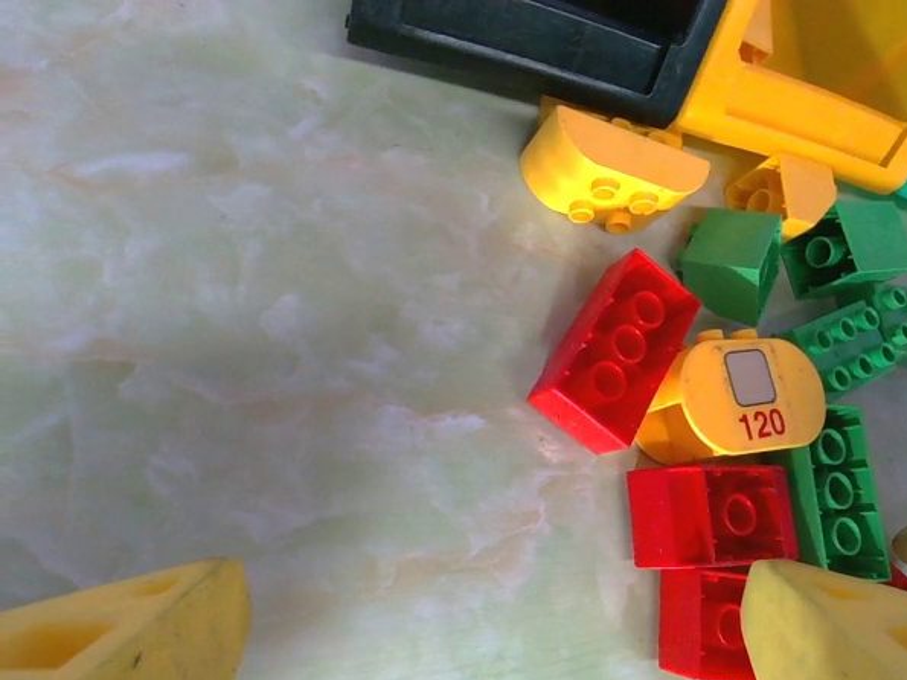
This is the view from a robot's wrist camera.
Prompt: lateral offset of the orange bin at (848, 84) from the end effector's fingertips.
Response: 16.5 centimeters right

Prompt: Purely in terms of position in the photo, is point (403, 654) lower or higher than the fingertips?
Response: lower

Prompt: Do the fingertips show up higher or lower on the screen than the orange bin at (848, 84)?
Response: lower

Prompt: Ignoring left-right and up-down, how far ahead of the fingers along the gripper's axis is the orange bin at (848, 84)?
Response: 24.5 centimeters

